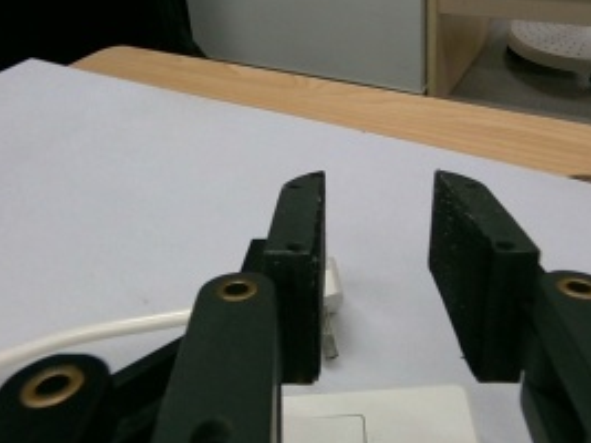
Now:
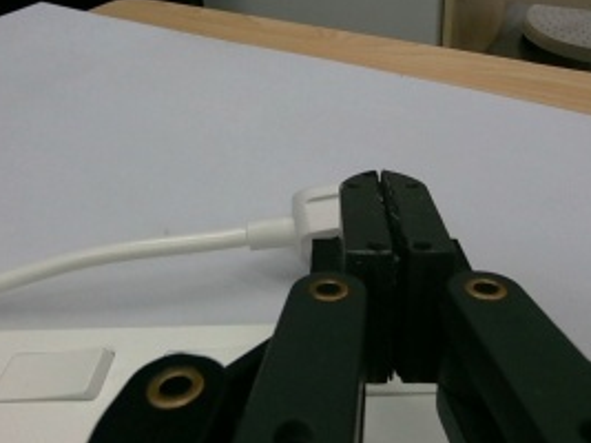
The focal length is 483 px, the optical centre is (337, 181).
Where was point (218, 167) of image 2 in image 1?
[192, 233]
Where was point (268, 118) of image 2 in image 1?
[240, 180]
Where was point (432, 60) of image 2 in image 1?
[397, 108]
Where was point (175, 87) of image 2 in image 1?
[156, 149]
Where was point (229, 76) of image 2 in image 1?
[205, 136]
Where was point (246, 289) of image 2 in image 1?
hidden
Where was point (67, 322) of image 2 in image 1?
hidden
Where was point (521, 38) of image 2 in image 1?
[506, 49]
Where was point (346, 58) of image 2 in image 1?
[317, 108]
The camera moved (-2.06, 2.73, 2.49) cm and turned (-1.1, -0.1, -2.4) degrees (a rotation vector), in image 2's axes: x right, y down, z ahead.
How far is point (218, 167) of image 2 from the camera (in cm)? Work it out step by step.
In image 1: (192, 233)
Lens distortion: small
Without the rotation = (192, 233) rotated by (1.1, 0.1, 2.4) degrees = (191, 218)
Parallax in y = 218 − 167 = 51 px
Pixels from centre = 218 − 181 = 37 px
Depth = (focal length × move down − pixels from centre × move ahead) / parallax = (483 × 2.73 − 37 × 2.49) / 51 = (1318.59 − 92.13) / 51 = 1226.46 / 51 = 24.0 cm
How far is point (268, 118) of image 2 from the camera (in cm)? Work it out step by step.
In image 1: (240, 180)
Lens distortion: small
Without the rotation = (240, 180) rotated by (1.1, 0.1, 2.4) degrees = (241, 167)
Parallax in y = 167 − 118 = 49 px
Pixels from centre = 167 − 181 = -14 px
Depth = (focal length × move down − pixels from centre × move ahead) / parallax = (483 × 2.73 − (-14) × 2.49) / 49 = (1318.59 − (-34.86)) / 49 = 1353.45 / 49 = 27.6 cm
